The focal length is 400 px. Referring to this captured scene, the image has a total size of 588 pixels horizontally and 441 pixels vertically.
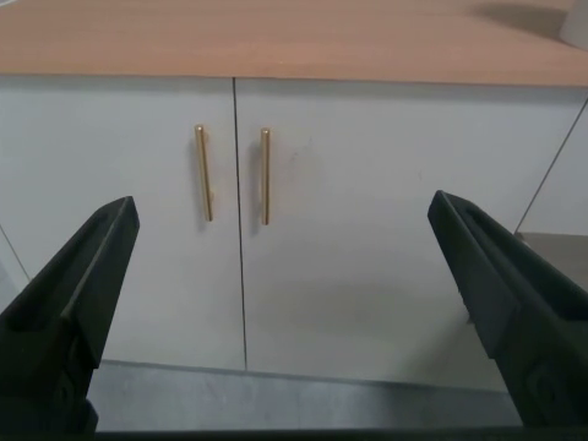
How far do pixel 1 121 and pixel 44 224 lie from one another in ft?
0.58

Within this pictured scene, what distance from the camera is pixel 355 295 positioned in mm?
680

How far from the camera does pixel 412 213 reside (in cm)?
56.7

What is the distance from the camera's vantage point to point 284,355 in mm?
805

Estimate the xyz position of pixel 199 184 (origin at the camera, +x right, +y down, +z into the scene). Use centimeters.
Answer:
(-13.2, -5.0, 53.5)

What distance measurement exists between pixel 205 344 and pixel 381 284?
14.90 inches

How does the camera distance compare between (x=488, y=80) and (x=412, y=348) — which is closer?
(x=488, y=80)

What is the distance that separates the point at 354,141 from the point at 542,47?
272 mm

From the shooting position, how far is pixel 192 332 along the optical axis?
0.76 metres

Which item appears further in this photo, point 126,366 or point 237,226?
point 126,366

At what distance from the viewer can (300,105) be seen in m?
0.46

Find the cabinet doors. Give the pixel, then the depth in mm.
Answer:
(357, 221), 577 mm

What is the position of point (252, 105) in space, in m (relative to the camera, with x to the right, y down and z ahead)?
(-0.050, -0.135, 0.463)

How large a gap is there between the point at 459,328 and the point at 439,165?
1.195 ft

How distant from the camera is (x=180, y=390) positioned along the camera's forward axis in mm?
900

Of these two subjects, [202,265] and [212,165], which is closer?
[212,165]

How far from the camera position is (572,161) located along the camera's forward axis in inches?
20.33

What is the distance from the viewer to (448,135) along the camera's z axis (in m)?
0.49
